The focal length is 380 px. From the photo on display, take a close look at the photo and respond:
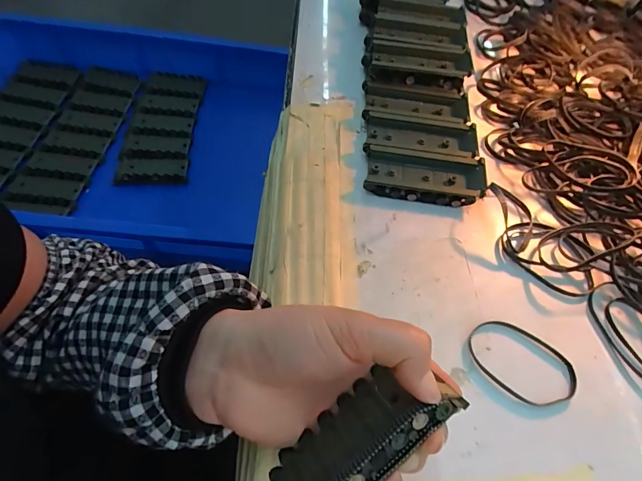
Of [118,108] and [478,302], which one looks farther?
[118,108]

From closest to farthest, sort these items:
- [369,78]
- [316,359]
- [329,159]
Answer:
[316,359]
[329,159]
[369,78]

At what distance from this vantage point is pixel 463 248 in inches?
11.67

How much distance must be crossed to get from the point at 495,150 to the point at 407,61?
4.87 inches

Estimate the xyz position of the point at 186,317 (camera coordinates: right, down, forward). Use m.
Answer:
(-0.066, 0.038, 0.192)

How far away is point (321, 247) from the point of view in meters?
0.288

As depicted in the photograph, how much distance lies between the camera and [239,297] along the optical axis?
211mm

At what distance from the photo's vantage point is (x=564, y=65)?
0.405m

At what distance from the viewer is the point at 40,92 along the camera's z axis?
0.609 metres

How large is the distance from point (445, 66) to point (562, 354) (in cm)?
28.3

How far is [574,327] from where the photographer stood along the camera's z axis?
0.862 feet

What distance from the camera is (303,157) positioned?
327 mm

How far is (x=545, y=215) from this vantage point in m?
0.320

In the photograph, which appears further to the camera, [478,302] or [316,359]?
[478,302]

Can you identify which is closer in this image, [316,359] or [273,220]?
[316,359]

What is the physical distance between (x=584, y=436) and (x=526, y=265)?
0.118 meters

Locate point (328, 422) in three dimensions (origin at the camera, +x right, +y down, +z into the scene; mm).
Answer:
(4, 95, 197)

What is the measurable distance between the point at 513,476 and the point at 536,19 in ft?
1.530

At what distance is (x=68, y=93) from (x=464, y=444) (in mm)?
709

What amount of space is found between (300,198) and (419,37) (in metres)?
0.240

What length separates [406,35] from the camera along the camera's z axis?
40.6 cm

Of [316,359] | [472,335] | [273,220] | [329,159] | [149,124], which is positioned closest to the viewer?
[316,359]

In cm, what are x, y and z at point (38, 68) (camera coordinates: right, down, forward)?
(-43.7, -26.7, 62.5)
